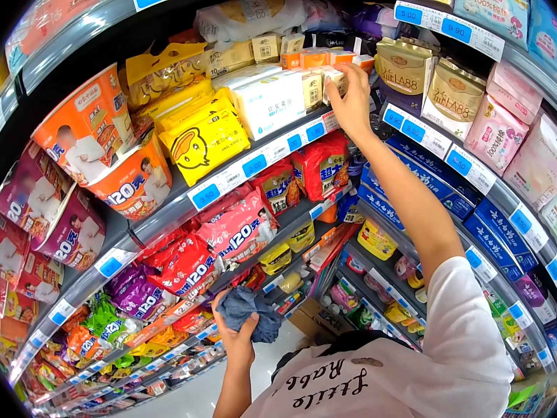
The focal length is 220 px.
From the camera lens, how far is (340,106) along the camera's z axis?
12.70 inches

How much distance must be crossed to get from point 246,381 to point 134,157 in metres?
0.417

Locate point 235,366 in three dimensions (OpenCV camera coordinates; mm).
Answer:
(-77, 272, 293)

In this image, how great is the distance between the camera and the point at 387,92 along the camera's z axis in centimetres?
31.5

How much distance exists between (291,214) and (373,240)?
30.1cm

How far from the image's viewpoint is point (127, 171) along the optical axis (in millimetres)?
220

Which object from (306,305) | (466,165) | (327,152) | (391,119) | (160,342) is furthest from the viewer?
(306,305)

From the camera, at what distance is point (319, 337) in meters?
0.889

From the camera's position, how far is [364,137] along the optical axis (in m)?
0.316

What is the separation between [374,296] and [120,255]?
0.996m

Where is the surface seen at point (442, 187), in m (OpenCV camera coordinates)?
(0.319, -0.043, 0.329)

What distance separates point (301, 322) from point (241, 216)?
74.0 cm

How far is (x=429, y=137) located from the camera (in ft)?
0.921

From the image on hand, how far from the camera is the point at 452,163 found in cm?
26.0

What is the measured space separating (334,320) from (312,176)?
0.750 m

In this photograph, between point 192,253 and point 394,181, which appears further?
point 192,253

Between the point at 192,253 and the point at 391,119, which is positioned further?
the point at 192,253

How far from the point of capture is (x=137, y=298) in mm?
386

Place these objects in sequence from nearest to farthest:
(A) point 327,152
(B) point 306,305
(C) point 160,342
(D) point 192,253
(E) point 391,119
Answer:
(E) point 391,119 < (D) point 192,253 < (A) point 327,152 < (C) point 160,342 < (B) point 306,305

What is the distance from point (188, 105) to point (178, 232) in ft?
0.890

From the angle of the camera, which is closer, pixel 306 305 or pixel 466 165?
pixel 466 165

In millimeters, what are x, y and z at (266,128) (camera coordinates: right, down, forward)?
(-21, -136, 345)

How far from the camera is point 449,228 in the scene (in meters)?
0.238
